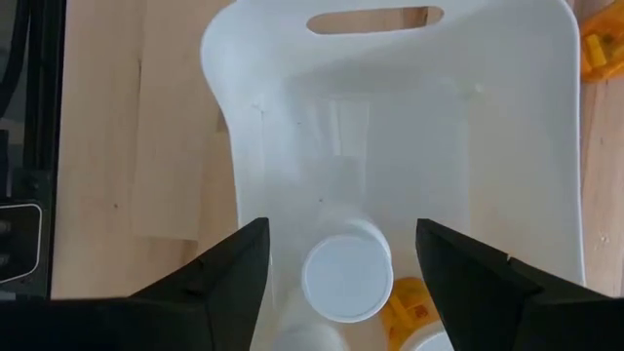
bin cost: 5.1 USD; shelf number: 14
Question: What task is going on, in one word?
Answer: Sorting

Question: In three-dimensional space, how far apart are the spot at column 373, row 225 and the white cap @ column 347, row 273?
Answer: roughly 3.0 inches

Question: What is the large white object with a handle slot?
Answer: It is a white plastic bin.

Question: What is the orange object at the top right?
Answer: It looks like an orange pill bottle.

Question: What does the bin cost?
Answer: The bin costs 5.1 USD.

